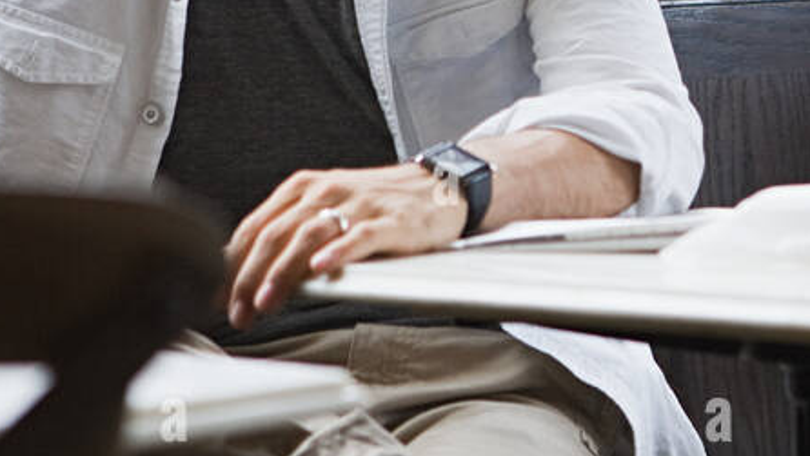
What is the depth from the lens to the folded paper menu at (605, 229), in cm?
201.4
